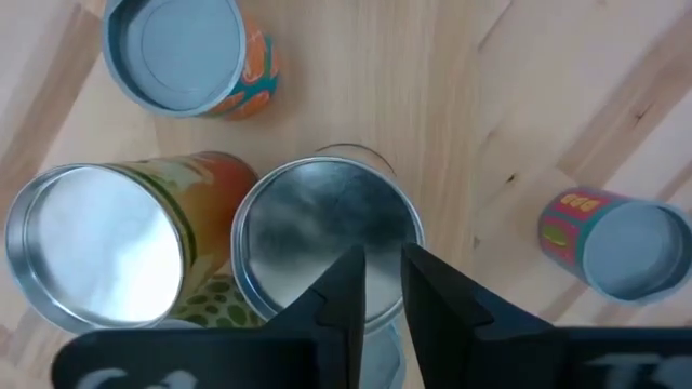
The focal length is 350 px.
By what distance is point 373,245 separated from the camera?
0.12 m

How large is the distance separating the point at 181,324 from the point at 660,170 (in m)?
0.32

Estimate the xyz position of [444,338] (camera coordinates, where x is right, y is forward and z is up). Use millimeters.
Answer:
(19, 68, -28)

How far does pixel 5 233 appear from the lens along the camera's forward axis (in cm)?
12.6

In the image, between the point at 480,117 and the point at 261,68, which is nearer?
the point at 261,68

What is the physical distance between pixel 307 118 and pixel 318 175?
0.10 metres

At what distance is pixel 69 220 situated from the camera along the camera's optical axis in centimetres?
12.6

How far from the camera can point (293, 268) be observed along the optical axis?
0.13 meters

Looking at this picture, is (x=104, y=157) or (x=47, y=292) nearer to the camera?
(x=47, y=292)

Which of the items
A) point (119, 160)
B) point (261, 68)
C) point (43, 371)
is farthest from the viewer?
point (43, 371)

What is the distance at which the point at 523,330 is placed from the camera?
57mm

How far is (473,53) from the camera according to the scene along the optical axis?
7.84 inches

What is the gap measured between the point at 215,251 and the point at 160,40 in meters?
0.10

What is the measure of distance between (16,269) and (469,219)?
21.5 cm

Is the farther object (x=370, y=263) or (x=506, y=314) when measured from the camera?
(x=370, y=263)

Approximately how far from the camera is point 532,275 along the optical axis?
0.26 meters

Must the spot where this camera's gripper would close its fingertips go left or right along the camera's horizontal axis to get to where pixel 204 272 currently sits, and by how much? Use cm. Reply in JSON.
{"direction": "left", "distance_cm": 6.9}

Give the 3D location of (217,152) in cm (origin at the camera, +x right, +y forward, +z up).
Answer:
(-7.8, 20.8, 2.7)

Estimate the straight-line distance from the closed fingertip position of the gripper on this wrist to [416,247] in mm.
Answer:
13

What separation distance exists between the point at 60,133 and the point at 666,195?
0.45 metres

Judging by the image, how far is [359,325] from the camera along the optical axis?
75 millimetres

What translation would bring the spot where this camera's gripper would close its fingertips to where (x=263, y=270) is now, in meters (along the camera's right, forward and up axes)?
(-0.042, 0.020, -0.008)

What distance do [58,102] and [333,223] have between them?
0.27 m

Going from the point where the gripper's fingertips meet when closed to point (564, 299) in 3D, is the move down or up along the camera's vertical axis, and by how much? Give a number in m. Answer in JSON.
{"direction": "down", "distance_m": 0.059}

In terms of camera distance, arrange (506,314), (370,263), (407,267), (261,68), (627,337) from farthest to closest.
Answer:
(261,68) → (370,263) → (407,267) → (506,314) → (627,337)

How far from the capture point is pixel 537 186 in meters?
0.25

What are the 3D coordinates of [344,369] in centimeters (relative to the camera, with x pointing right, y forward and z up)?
(-0.1, 5.3, -2.6)
